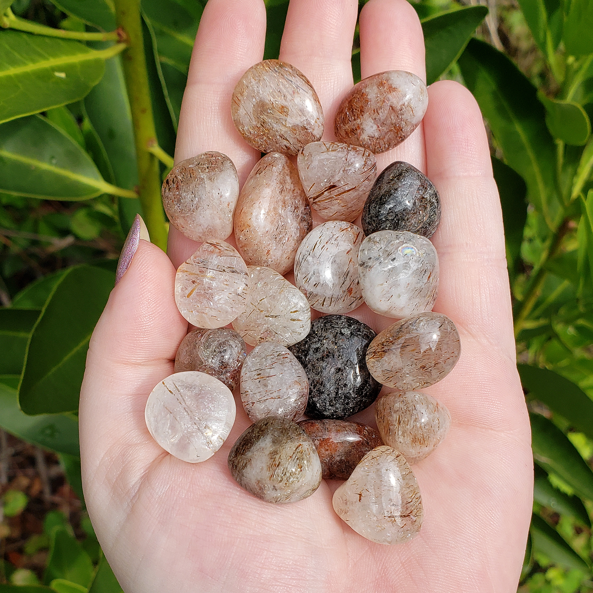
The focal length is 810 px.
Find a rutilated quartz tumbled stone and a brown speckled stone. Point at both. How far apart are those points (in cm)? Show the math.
Rutilated quartz tumbled stone: at (272, 214), depth ≈ 18.8 cm
Brown speckled stone: at (340, 444), depth ≈ 17.4 cm
Difference in the image plane ≈ 5.3 cm
Depth difference = 18.8 - 17.4 = 1.4 cm
Total distance = sqrt(difference in the image plane^2 + depth difference^2) = sqrt(5.3^2 + 1.4^2) = 5.5 cm
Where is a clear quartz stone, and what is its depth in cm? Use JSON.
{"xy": [189, 414], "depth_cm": 16.5}
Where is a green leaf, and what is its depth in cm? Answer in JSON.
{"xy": [513, 121], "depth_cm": 22.1}
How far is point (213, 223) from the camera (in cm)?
18.7
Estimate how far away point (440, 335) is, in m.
0.17
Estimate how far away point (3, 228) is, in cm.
27.6
